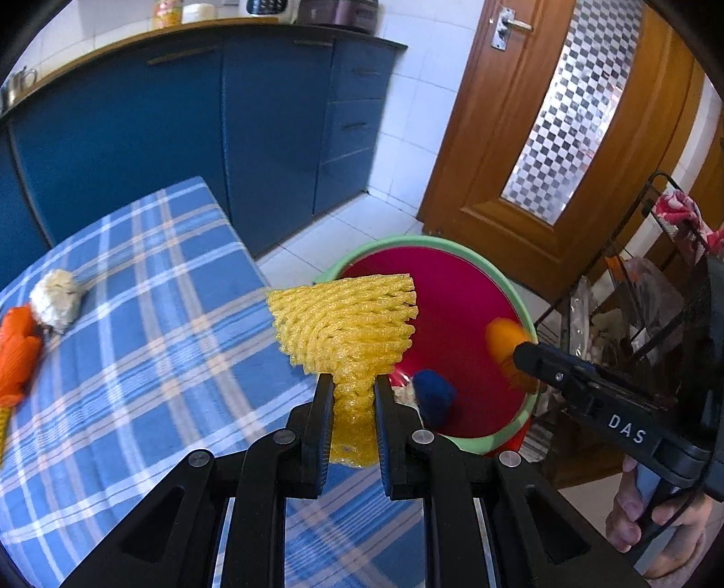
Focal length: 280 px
Comparing the spot at pixel (x=421, y=337) and the spot at pixel (x=156, y=345), the more distant object is the spot at pixel (x=421, y=337).
Taking depth into account, the spot at pixel (x=384, y=314) and the spot at pixel (x=157, y=250) are 23.8cm apart.
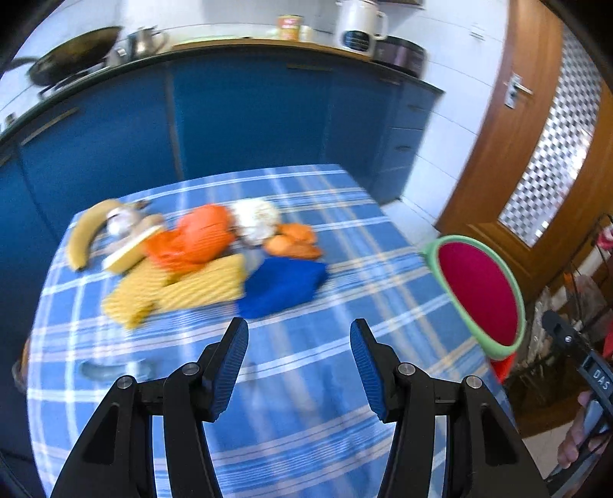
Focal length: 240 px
Comparing the spot at pixel (x=409, y=292) and the spot at pixel (x=173, y=393), the more distant object is the spot at pixel (x=409, y=292).
Taking depth into account, the spot at pixel (x=166, y=105) and the spot at pixel (x=214, y=240) are 39.0cm apart.
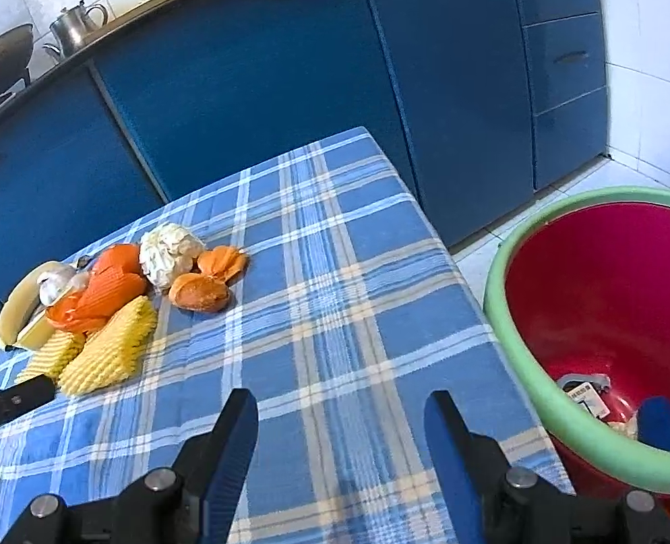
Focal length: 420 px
Comparing the spot at pixel (x=371, y=274) and the spot at pixel (x=517, y=496), the more distant object is the spot at pixel (x=371, y=274).
Taking depth into account, the spot at pixel (x=302, y=373) and the spot at pixel (x=371, y=274) are 8.2cm apart.
